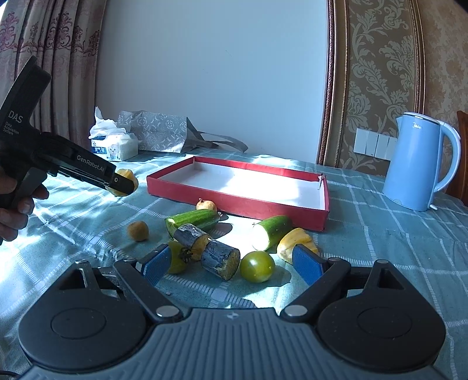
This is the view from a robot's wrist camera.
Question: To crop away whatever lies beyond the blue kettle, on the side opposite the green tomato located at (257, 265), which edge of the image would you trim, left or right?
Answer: right

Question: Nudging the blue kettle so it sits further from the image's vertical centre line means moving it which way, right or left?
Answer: right

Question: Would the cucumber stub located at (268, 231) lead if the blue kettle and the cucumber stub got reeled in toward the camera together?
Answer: yes

